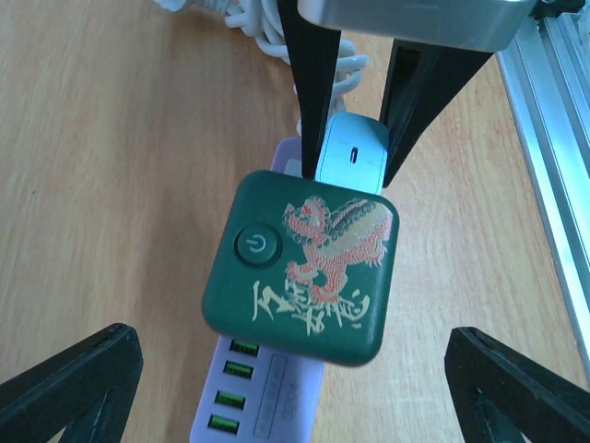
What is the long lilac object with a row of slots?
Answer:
It is a power strip with USB ports.
Can you tell how far the green dragon-printed block @ (303, 267) is from the camera? Reply in plain English.
Answer:
In this image, the depth of the green dragon-printed block @ (303, 267) is roughly 11.2cm.
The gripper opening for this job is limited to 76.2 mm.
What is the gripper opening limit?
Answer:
The gripper opening limit is 76.2 mm.
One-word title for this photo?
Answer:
Dragon
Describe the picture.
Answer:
A dark green rounded block with a dragon design sits over a lilac power strip on a wooden surface, with black gripper parts around it.
